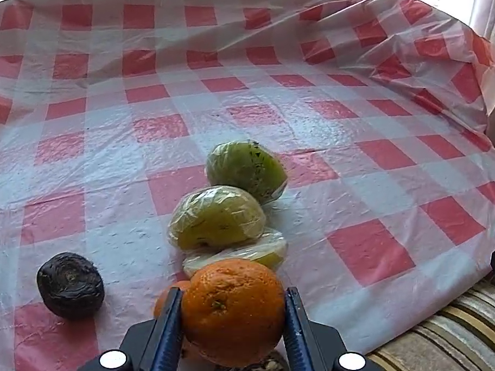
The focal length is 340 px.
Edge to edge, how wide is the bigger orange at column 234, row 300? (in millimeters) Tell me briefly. The bigger orange at column 234, row 300 is roughly 33mm across.
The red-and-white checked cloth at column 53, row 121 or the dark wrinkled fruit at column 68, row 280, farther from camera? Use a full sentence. Checking the red-and-white checked cloth at column 53, row 121 against the dark wrinkled fruit at column 68, row 280, the farther from the camera turns out to be the red-and-white checked cloth.
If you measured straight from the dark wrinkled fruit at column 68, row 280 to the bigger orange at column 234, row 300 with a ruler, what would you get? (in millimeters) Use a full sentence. The distance of the dark wrinkled fruit at column 68, row 280 from the bigger orange at column 234, row 300 is about 125mm.
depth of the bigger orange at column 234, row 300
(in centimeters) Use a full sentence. Measured from the camera, the bigger orange at column 234, row 300 is 10.1cm away.
